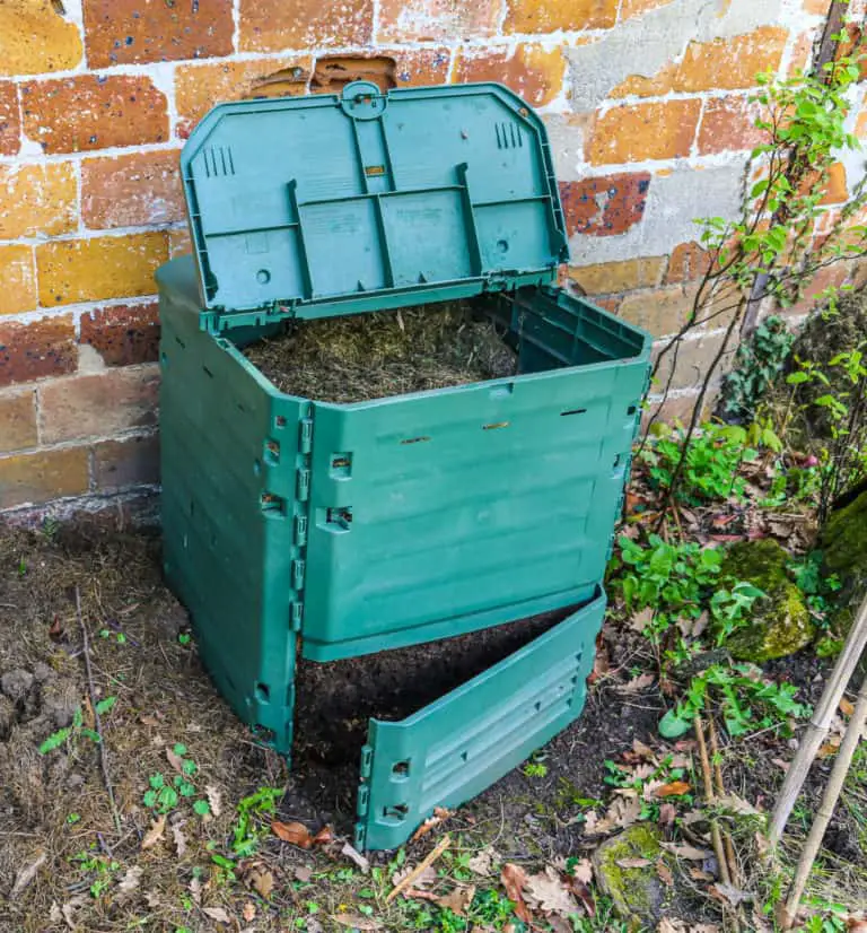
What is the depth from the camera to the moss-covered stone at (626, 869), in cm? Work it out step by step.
Opposite edges: (648, 823), (649, 924)
Physical size across the view ≈ 31.3 cm
Size in the image = √((649 − 648)² + (924 − 823)²) = 101 px
Focal length ≈ 1090 px
Distance from the camera = focal length × physical size / size in the image = 1090 × 31.3 / 101 = 337.8 cm
